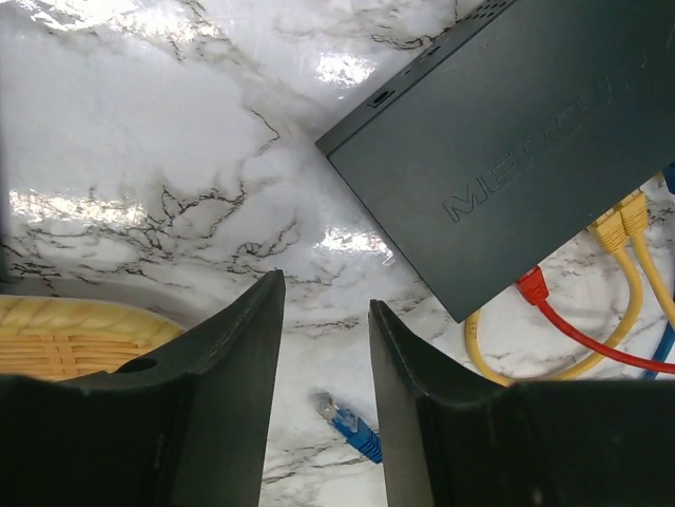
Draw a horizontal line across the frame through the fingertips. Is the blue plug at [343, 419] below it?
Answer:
yes
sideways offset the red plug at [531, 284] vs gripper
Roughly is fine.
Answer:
right by 10 centimetres
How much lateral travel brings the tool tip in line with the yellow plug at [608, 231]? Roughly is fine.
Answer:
right by 13 centimetres
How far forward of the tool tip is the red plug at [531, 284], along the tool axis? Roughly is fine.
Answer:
4 centimetres
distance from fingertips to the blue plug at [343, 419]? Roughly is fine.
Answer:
9 centimetres
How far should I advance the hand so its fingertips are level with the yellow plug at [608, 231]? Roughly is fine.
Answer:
5 centimetres
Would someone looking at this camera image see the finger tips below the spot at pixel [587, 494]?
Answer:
no
